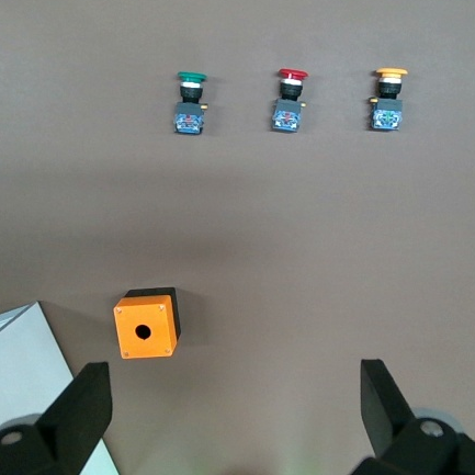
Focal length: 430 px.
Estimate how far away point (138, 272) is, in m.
0.63
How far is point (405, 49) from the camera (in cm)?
55.6
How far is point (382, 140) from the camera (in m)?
0.58
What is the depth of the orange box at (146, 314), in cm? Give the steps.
Real span ≈ 9.8 cm
Endpoints: (144, 288), (150, 356)
Span in pixels = √((150 − 144)² + (356 − 288)²) = 68 px
Depth = focal length × real span / span in pixels = 430 × 9.8 / 68 = 62.0 cm
